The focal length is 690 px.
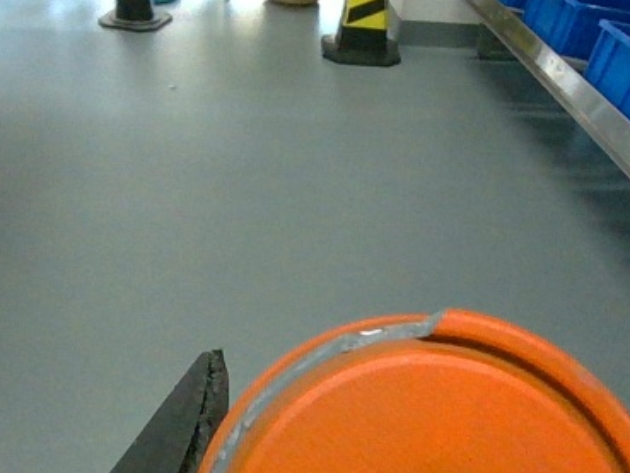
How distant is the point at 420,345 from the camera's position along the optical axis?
0.065 metres

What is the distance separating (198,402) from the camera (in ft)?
0.268

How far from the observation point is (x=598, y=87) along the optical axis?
1.964 m

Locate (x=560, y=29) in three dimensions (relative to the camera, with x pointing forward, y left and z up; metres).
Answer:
(2.185, -0.762, 0.643)

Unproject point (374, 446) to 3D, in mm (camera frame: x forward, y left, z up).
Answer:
(64, -6, -20)

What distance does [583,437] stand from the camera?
0.213 feet

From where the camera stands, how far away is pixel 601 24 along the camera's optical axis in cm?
197.1

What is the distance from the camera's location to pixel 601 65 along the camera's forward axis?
1.970 m

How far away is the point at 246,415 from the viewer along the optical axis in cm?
6.6

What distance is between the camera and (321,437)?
0.064 m

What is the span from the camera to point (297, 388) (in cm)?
6.5

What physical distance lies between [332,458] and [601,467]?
2.5 cm

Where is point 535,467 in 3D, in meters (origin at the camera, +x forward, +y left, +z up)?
(0.064, -0.021, -0.022)
